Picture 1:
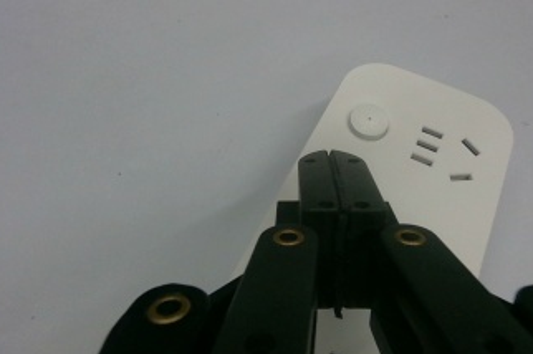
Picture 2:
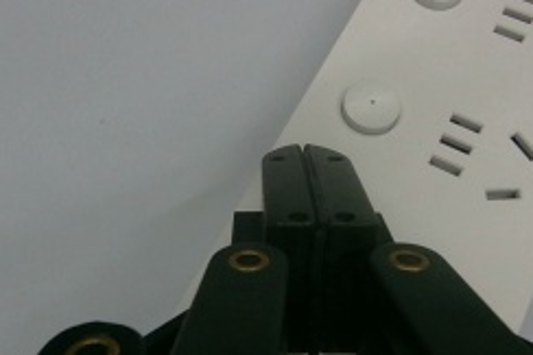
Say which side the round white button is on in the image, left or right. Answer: Right
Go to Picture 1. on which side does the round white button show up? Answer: Right
